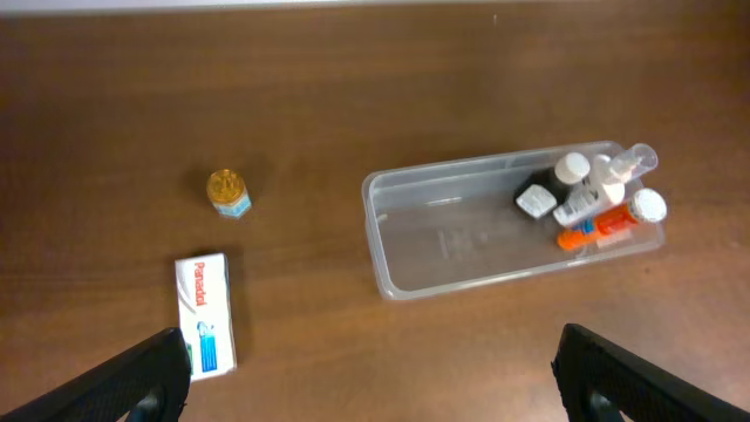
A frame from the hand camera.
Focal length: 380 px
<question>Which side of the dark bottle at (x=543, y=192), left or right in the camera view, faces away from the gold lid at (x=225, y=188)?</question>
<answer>Right.</answer>
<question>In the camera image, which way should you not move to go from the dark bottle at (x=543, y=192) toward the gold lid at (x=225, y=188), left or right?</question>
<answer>Right.</answer>
